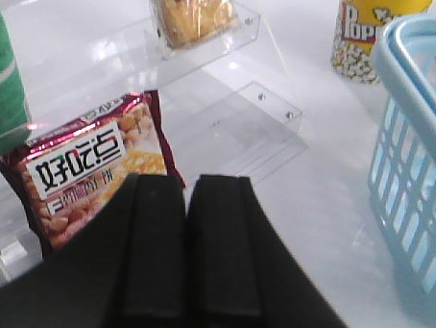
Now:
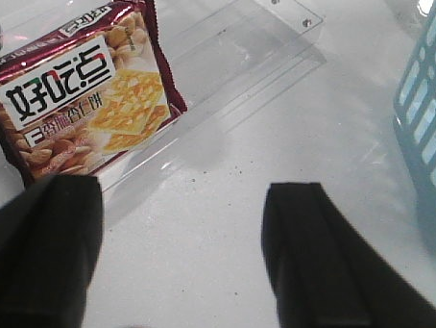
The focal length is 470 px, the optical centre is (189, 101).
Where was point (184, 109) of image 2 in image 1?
[183, 186]
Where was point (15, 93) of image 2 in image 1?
[43, 168]
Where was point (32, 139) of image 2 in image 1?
[52, 208]
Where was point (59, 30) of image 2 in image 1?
[80, 117]
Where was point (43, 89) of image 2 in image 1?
[65, 165]
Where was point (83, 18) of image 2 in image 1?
[100, 108]
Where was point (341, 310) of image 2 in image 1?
on the gripper
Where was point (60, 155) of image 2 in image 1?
[75, 223]
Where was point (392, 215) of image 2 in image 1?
[372, 282]
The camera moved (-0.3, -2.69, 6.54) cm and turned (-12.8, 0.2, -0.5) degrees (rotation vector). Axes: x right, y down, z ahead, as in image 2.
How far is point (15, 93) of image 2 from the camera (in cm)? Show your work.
Match in image 1: (43, 168)
Lens distortion: small
Corrected for the turn = (43, 168) rotated by (12.8, -0.2, 0.5) degrees = (42, 61)
Shift in y = 61 − 93 = -32 px
Pixels from centre = 61 − 101 = -40 px
Depth = (focal length × move down − pixels from centre × move ahead) ÷ shift = (470 × (-2.69) − (-40) × 6.54) ÷ (-32) = (-1264.3 − (-261.6)) ÷ (-32) = -1002.7 ÷ (-32) = 31.3 cm
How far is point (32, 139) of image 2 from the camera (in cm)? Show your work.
Match in image 1: (52, 208)
Lens distortion: small
Corrected for the turn = (52, 208) rotated by (12.8, -0.2, 0.5) degrees = (53, 100)
Shift in y = 100 − 139 = -39 px
Pixels from centre = 100 − 101 = -1 px
Depth = (focal length × move down − pixels from centre × move ahead) ÷ shift = (470 × (-2.69) − (-1) × 6.54) ÷ (-39) = (-1264.3 − (-6.54)) ÷ (-39) = -1257.76 ÷ (-39) = 32.3 cm
